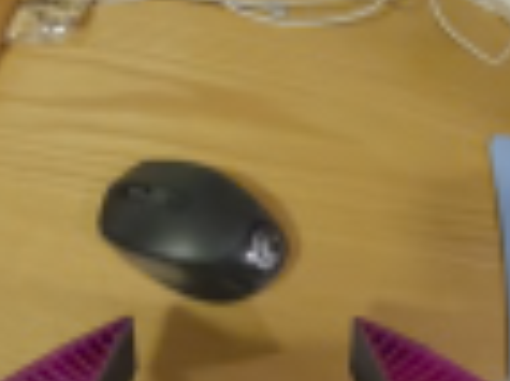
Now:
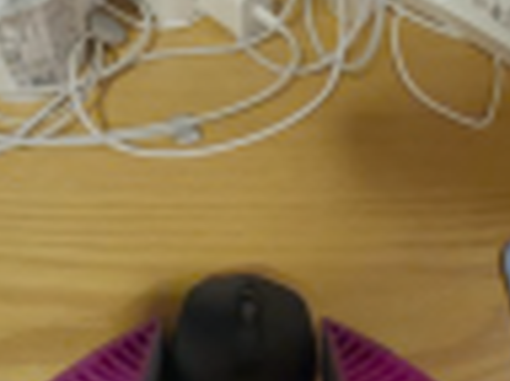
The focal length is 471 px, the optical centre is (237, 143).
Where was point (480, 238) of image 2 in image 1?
[473, 125]
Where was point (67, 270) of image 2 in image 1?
[176, 65]
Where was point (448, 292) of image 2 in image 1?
[439, 144]
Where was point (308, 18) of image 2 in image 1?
out of view
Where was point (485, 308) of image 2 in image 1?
[467, 166]
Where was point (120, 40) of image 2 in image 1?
out of view
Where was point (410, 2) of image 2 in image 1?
out of view
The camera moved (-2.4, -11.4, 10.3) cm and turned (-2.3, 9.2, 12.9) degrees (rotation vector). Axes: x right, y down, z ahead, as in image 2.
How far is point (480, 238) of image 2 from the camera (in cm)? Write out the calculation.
In image 1: (473, 125)
Lens distortion: too large to triangulate
Estimated depth ≈ 23.5 cm
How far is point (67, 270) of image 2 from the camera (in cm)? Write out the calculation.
In image 1: (176, 65)
Lens distortion: too large to triangulate
Estimated depth ≈ 21.4 cm
